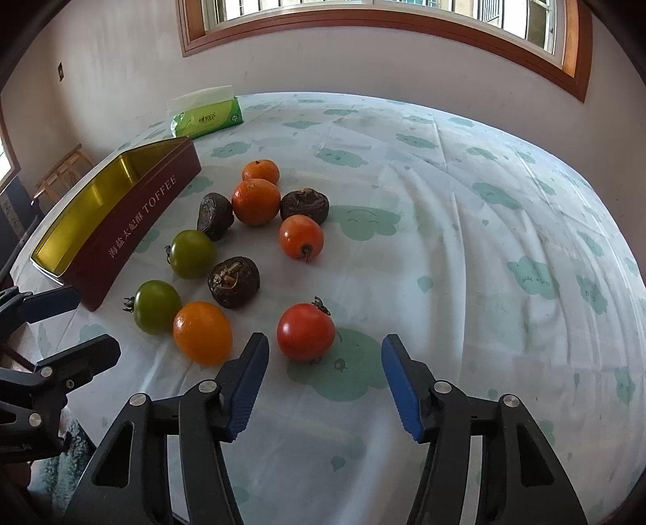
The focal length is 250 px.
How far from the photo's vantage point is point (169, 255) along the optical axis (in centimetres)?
15.6

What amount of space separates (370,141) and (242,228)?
228 mm

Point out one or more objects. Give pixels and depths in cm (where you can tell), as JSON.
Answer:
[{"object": "wooden chair", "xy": [60, 172]}, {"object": "red tomato", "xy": [305, 330], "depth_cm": 12.2}, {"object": "wood-framed window", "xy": [404, 25]}]

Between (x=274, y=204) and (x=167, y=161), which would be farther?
(x=167, y=161)

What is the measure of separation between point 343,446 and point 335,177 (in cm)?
23.9

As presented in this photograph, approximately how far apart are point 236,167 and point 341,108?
11.12 inches

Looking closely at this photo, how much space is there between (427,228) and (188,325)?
0.640 feet

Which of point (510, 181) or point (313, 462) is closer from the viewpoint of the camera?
point (313, 462)

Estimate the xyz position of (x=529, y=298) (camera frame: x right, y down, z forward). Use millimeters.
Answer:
(170, 20, 152)

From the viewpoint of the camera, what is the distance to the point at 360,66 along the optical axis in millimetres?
580

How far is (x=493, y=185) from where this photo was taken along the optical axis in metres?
0.251

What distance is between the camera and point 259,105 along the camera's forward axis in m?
0.470

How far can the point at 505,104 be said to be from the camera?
1.576ft

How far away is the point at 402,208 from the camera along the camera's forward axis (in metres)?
0.217

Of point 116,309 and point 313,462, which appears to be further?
point 116,309

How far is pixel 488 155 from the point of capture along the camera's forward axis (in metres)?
0.312

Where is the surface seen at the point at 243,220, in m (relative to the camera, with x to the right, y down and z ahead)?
(-0.066, -0.044, 0.194)

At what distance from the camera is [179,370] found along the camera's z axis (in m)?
0.131
